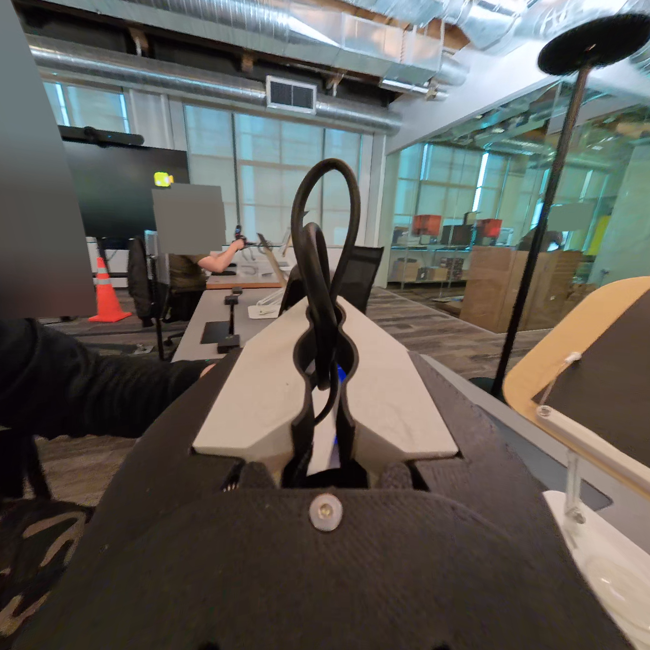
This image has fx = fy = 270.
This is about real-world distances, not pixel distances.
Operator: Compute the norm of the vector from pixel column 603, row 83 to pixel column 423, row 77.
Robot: ~1.67 metres
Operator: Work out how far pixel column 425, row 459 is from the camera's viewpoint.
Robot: Roughly 0.06 metres from the viewpoint.
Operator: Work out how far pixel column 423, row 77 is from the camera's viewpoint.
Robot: About 3.11 metres.
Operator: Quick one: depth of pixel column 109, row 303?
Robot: The depth is 3.13 metres.
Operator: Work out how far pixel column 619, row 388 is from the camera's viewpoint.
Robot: Approximately 0.29 metres.
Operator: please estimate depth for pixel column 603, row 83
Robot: Maybe 2.45 metres.
